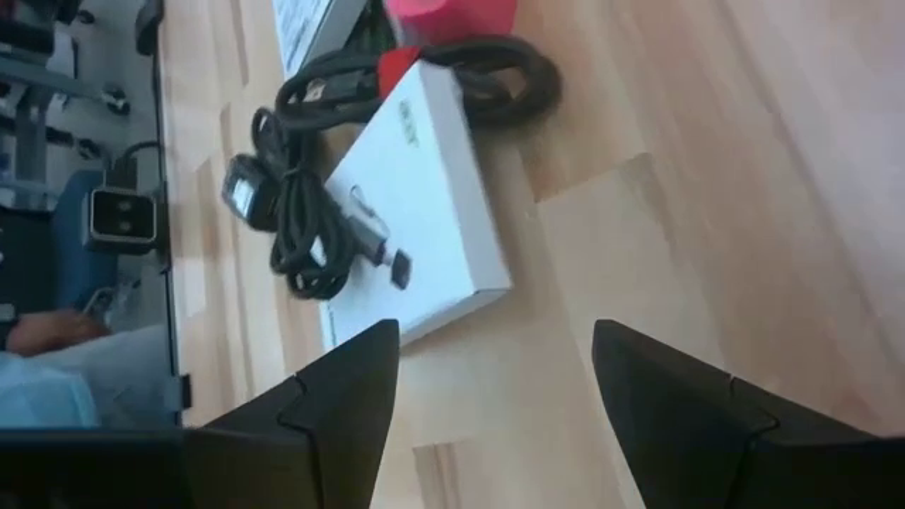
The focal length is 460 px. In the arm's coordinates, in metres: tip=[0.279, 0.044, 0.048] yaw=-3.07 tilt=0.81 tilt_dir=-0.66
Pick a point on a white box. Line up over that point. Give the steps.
White box: pixel (426, 200)
Going straight down, the gripper lands at: (598, 334)
Gap right in the image: about -0.038 m
Gap up in the image: about 0.043 m
Image right, in the arm's axes = (cos(yaw), sin(yaw)) = (cos(-3.07), sin(-3.07)) = (-0.997, -0.072)
Image up, in the arm's axes = (-sin(yaw), cos(yaw)) = (0.072, -0.997)
Move = gap right * image right + gap up * image up = -0.038 * (-0.997, -0.072) + 0.043 * (0.072, -0.997) = (0.041, -0.040) m
Target = tip + move = (0.279, 0.044) + (0.041, -0.040) = (0.320, 0.004) m
Distance to move = sqrt(0.041^2 + (-0.040)^2) = 0.057 m
Lined up before moving (within 0.02 m)? 0.057 >= 0.02, so no
